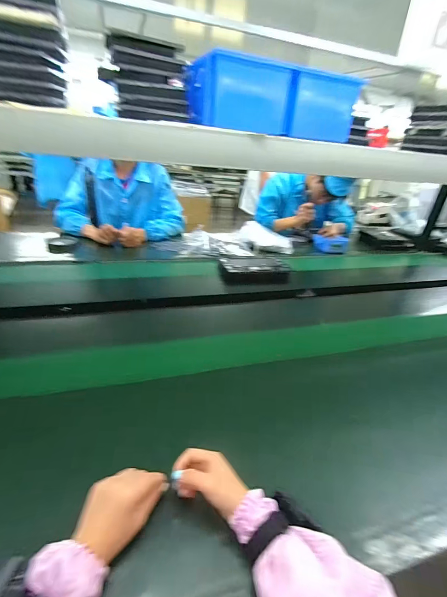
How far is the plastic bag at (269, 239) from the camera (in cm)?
143.2
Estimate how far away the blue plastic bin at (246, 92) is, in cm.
73.9
